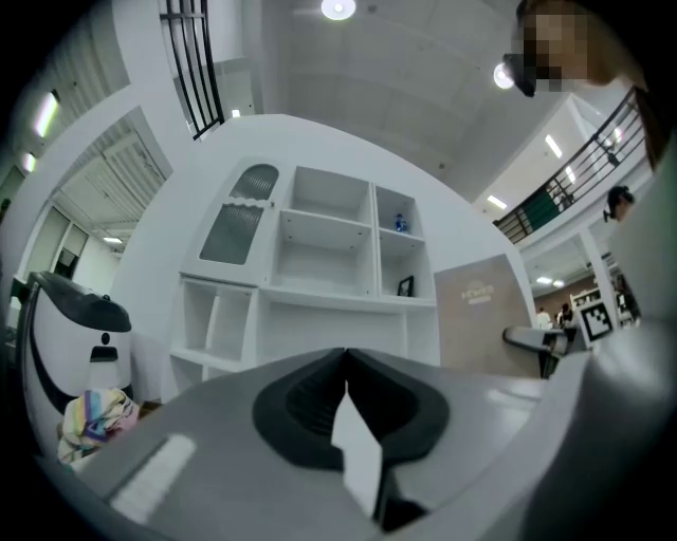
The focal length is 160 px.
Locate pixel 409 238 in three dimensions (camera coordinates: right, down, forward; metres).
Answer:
(0.339, -0.149, 0.734)

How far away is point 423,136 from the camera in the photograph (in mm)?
2990

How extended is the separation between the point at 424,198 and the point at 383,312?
47.07 inches

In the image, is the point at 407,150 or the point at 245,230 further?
the point at 407,150

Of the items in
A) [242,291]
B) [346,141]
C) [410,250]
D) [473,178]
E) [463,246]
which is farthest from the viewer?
[473,178]

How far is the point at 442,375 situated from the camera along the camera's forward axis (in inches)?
2.39

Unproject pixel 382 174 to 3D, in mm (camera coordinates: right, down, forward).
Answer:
(392, -881, 1339)

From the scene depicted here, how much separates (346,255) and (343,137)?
5.298 feet

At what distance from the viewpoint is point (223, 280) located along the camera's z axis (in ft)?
1.47

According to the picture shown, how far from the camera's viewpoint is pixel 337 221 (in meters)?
0.67

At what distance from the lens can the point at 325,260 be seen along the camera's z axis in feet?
2.80

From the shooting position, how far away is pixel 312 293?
524 millimetres

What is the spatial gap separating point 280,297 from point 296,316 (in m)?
0.17

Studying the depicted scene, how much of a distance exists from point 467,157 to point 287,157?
478.7cm

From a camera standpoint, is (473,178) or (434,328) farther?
(473,178)

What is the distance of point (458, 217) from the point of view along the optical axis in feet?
4.42

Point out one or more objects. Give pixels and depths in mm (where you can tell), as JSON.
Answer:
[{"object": "shelves", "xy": [327, 237], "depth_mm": 777}, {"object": "book", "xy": [481, 317]}]

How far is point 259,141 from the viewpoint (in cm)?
126.5
